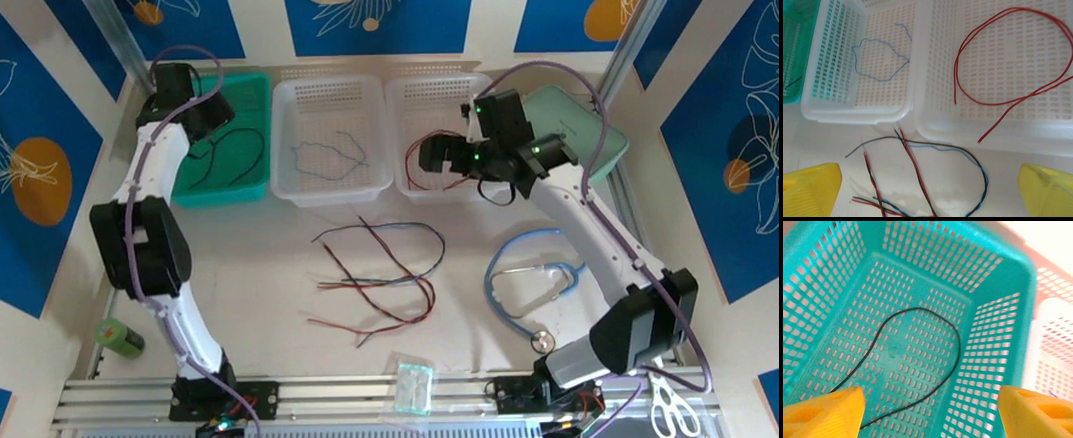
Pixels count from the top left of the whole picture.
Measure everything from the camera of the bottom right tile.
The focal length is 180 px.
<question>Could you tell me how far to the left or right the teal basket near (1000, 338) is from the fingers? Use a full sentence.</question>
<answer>Taken left-right from the claw, the teal basket near (1000, 338) is located 90mm to the right.</answer>
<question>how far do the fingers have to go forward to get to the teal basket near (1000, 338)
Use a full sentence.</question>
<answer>The along-axis distance from the fingertips to the teal basket near (1000, 338) works out to 131mm.</answer>
